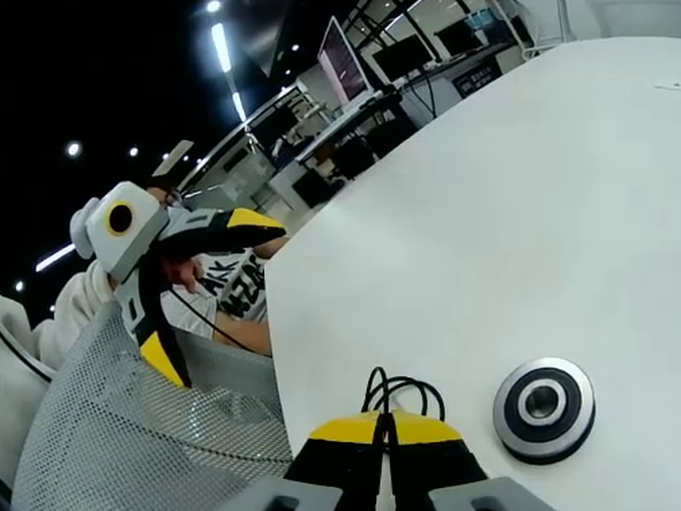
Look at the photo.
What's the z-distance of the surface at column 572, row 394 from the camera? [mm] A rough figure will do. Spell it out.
Sixty-six millimetres.
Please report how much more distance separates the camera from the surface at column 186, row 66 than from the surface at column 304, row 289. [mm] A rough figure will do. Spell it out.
Two thousand three hundred eight millimetres.
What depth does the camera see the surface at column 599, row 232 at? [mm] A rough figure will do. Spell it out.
One hundred eighteen millimetres.
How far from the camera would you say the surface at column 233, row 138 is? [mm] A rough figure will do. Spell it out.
Four thousand seven hundred eighty-five millimetres.
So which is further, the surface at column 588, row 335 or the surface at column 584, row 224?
The surface at column 584, row 224.
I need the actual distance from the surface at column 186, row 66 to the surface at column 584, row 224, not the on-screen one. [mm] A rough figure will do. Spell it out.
Four thousand seventy-seven millimetres.
